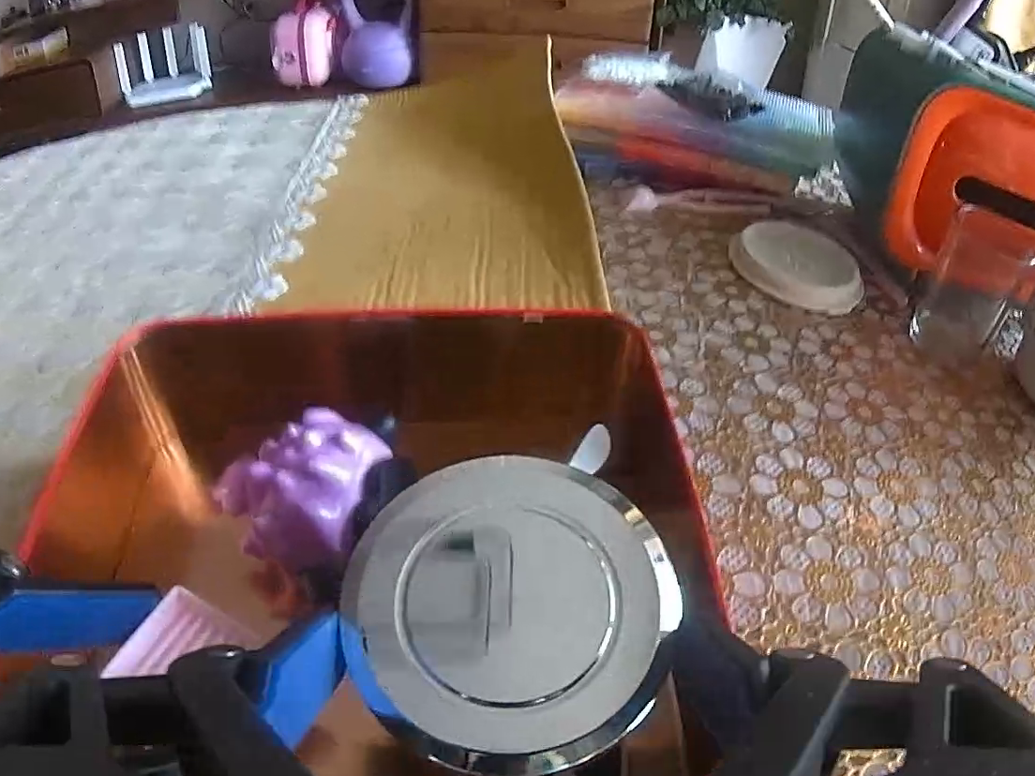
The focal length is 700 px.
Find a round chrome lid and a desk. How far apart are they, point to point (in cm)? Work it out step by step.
Round chrome lid: pixel (510, 604), depth ≈ 13.2 cm
Desk: pixel (857, 491), depth ≈ 26.8 cm
Offset in the image plane ≈ 14.5 cm
Depth offset = 26.8 − 13.2 = 13.6 cm
Total distance = √(offset in the image plane² + depth offset²) = √(14.5² + 13.6²) = 19.9 cm
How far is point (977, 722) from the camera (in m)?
0.072
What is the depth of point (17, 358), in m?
0.299
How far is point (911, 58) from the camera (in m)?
0.302
